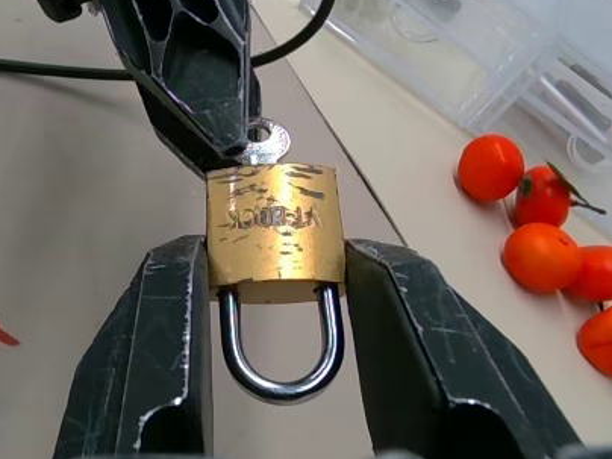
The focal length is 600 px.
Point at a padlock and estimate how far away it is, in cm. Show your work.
Pixel: (276, 246)
Edges: (276, 164), (276, 402)
Size in the image = 402 − 164 = 238 px
Real size ≈ 4.2 cm
Depth = focal length × real size ÷ size in the image = 600 × 4.2 ÷ 238 = 10.6 cm
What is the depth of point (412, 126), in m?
0.433
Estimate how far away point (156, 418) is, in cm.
6.2
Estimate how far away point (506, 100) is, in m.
0.416
